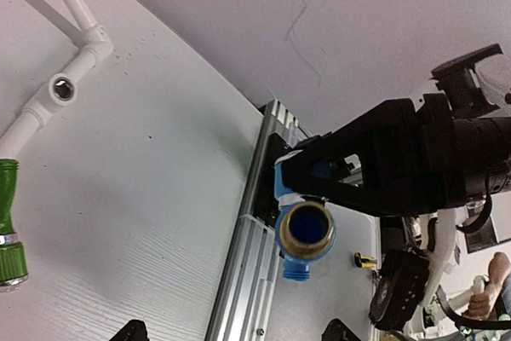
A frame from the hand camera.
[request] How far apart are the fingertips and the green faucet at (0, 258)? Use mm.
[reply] 153 millimetres.
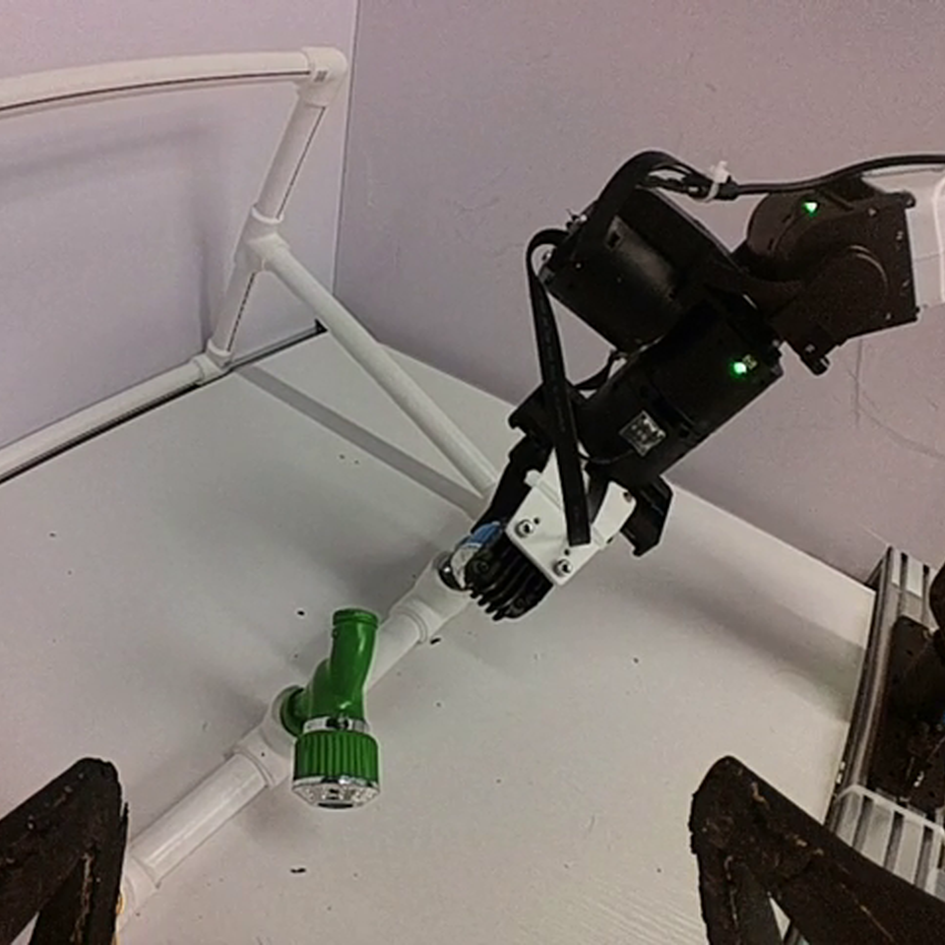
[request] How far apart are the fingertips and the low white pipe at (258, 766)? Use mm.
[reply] 290 millimetres.
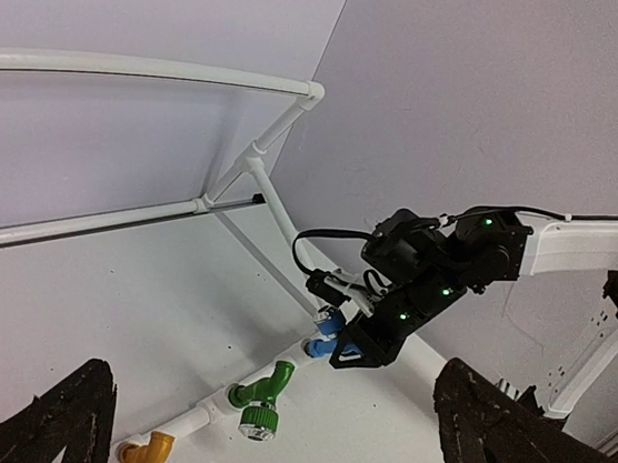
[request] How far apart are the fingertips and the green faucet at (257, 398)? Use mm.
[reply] 304 millimetres.
